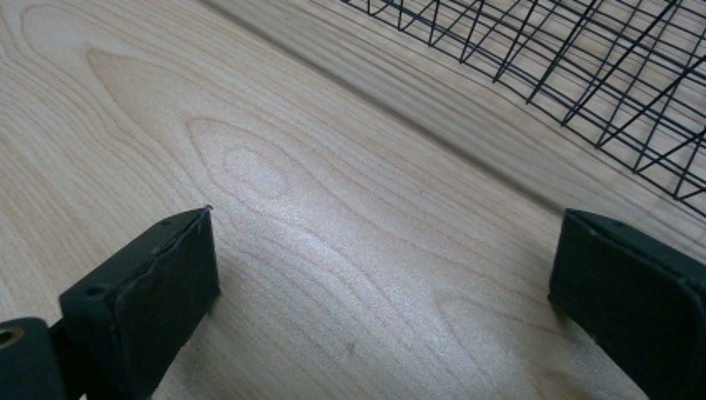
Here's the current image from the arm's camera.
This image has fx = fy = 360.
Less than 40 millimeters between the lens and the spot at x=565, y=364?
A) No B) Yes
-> A
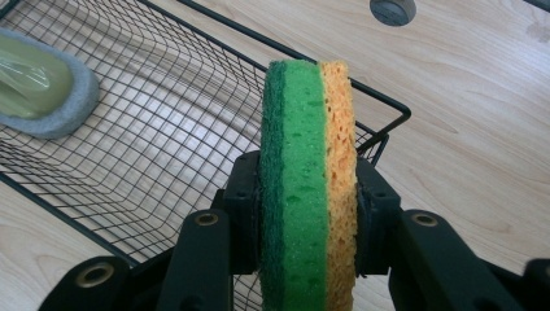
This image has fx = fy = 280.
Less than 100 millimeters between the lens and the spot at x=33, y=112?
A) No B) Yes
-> A
